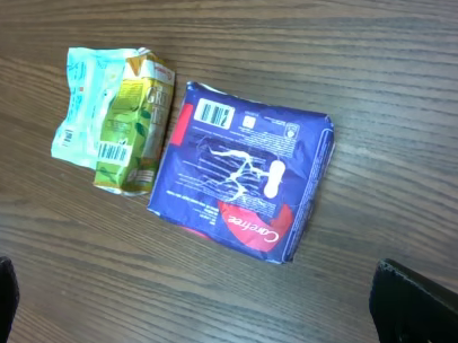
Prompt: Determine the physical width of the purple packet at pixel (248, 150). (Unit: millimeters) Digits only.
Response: 125

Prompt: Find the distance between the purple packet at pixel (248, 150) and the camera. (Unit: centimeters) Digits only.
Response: 29.0

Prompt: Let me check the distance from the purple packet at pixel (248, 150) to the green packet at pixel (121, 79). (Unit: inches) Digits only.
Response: 6.5

